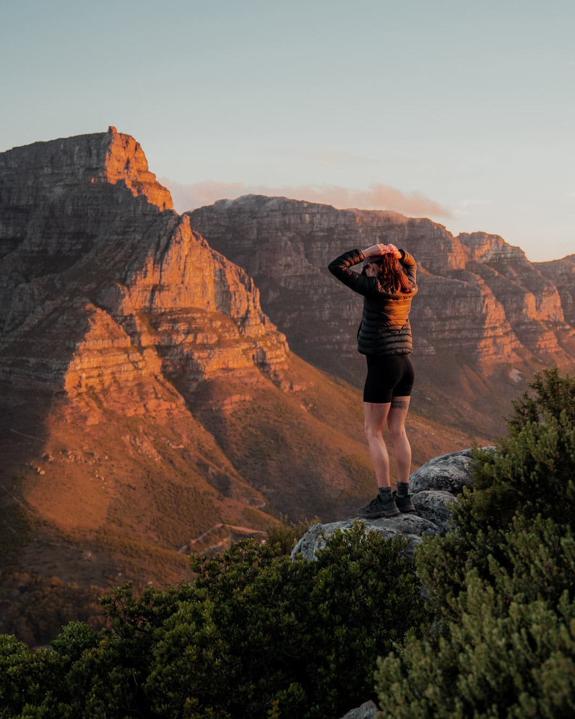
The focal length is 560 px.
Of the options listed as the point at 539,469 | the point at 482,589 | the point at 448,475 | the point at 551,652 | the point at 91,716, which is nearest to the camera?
the point at 551,652

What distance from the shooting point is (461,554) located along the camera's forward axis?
22.1 ft

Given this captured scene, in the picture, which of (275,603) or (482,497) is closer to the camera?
(482,497)

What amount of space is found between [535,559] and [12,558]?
67080mm

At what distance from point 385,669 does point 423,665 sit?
0.39 metres

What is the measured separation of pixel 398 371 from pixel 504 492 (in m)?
3.34

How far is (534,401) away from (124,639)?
7.80m

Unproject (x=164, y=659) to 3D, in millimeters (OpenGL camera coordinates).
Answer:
(-1672, -4069, -7582)

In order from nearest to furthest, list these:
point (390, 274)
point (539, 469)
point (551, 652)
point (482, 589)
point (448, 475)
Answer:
point (551, 652), point (482, 589), point (539, 469), point (390, 274), point (448, 475)

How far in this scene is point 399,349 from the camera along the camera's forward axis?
381 inches

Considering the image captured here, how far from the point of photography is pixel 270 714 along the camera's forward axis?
7230 mm

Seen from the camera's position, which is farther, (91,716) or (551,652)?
(91,716)

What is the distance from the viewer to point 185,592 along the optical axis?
9.66m

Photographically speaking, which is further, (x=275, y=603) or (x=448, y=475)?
(x=448, y=475)

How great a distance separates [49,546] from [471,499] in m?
67.0

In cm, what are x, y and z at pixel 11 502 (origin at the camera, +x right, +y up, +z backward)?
(-3447, -1784, -6962)

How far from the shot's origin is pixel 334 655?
7781mm

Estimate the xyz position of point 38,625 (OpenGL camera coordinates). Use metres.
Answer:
(-24.31, -25.94, -54.53)

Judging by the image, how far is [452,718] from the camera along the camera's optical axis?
14.2 ft

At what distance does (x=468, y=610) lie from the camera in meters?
5.36

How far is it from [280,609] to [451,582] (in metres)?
2.99

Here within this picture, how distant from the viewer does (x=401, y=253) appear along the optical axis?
10.0 m

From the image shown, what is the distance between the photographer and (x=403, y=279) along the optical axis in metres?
9.77
